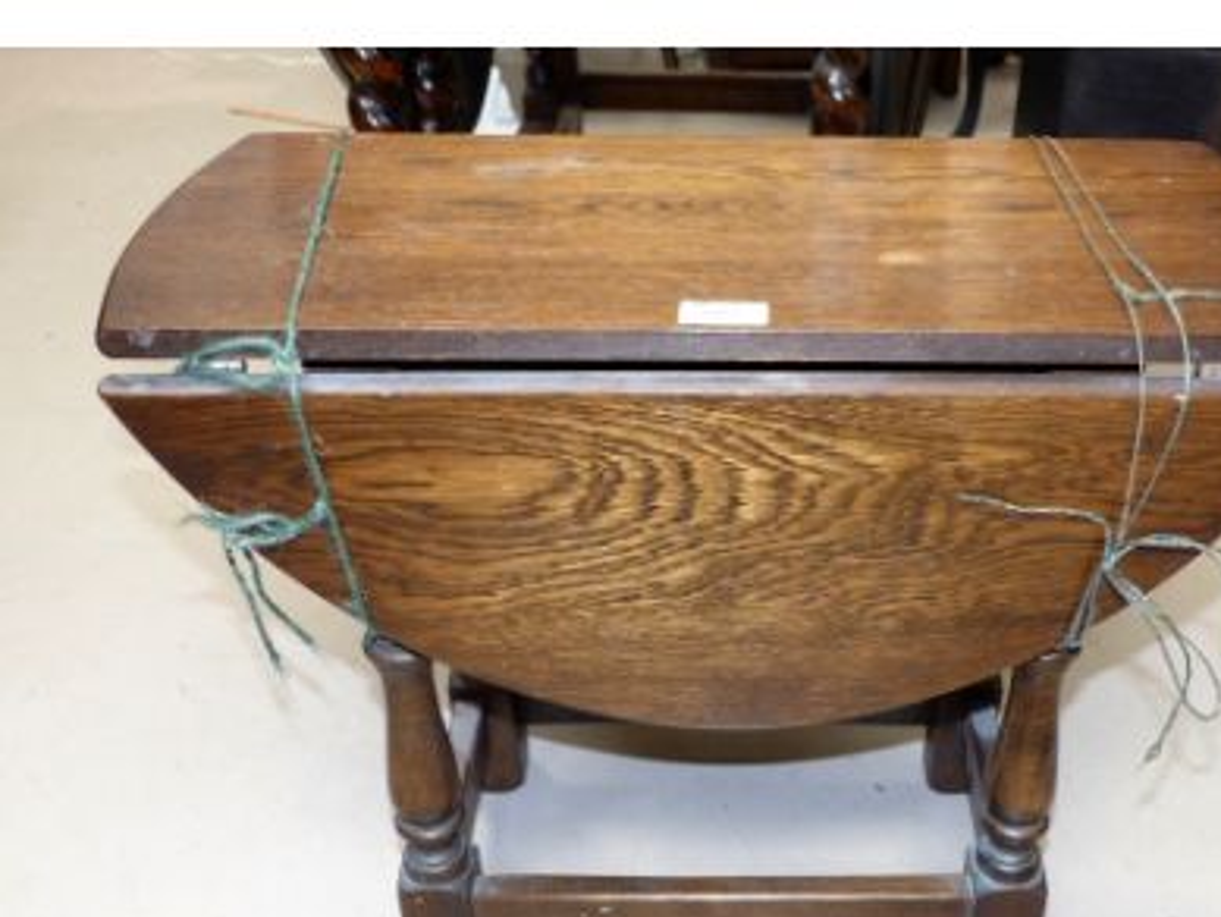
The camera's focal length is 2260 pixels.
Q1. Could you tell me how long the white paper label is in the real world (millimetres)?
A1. 43 mm

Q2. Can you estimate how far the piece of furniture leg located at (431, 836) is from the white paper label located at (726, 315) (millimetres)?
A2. 366 mm

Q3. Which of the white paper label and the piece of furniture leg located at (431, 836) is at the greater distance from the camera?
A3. the piece of furniture leg

